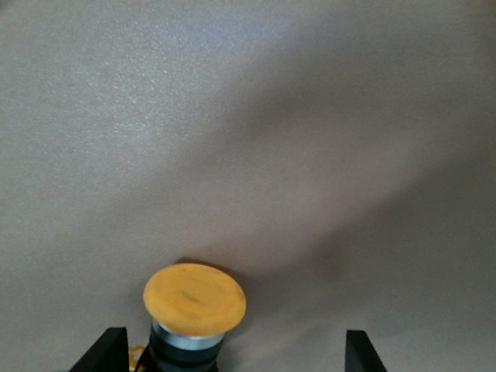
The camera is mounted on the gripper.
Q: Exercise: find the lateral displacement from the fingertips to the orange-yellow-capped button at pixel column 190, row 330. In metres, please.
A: Left by 0.016m
